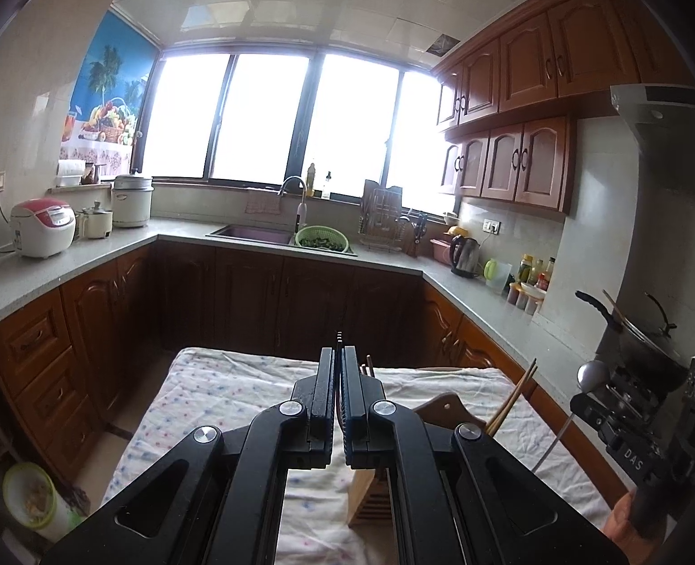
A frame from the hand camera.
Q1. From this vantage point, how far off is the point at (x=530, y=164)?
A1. About 3.2 feet from the camera.

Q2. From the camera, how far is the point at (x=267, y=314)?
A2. It's 4.6 feet away.

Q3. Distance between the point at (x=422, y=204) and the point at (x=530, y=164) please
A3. The distance is about 3.7 feet.

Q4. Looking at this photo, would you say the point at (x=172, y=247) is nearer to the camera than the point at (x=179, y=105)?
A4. Yes

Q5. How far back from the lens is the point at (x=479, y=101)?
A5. About 3.8 feet from the camera.

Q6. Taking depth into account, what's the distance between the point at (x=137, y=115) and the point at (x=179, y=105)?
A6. It's about 1.2 feet.

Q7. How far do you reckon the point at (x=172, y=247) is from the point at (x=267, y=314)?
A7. Straight line: 2.0 feet.

